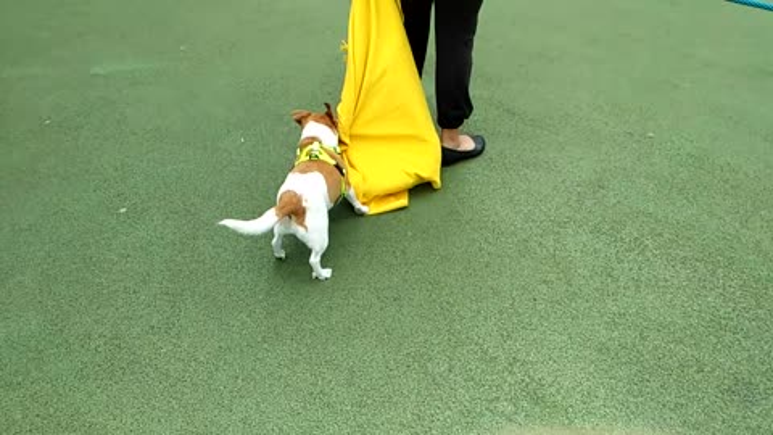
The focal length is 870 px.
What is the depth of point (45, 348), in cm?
220.8
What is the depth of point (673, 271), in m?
2.368
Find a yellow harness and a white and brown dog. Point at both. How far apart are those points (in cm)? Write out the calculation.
Yellow harness: at (322, 157), depth ≈ 235.6 cm
White and brown dog: at (308, 192), depth ≈ 222.0 cm
Gap in the image plane ≈ 10.3 cm
Depth gap = 235.6 − 222.0 = 13.6 cm
Straight-line distance = √(gap in the image plane² + depth gap²) = √(10.3² + 13.6²) = 17.1 cm
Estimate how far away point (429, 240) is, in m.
2.476
